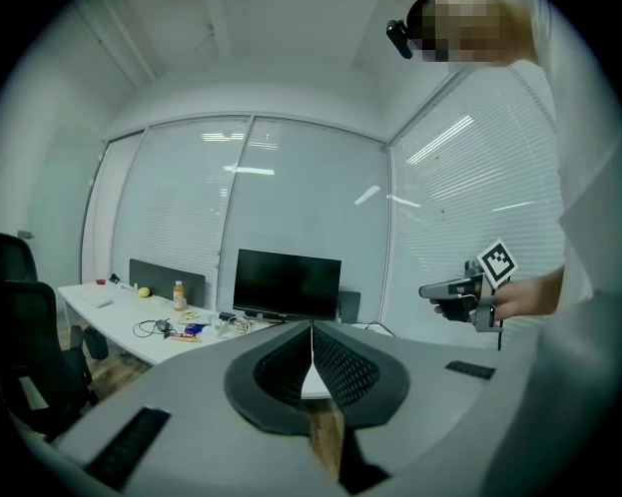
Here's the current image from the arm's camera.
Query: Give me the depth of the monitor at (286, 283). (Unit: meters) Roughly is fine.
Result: about 0.85 metres
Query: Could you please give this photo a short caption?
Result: Fisheye view of an office
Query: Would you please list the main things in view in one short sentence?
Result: In view are desks, monitors, a black office chair, a bottle, cables, glass walls with blinds, a gripper and a person's arm holding a device.
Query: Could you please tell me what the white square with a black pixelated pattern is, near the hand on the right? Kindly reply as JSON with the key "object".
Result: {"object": "fiducial marker"}
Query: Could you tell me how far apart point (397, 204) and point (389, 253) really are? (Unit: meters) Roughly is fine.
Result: about 0.41 metres
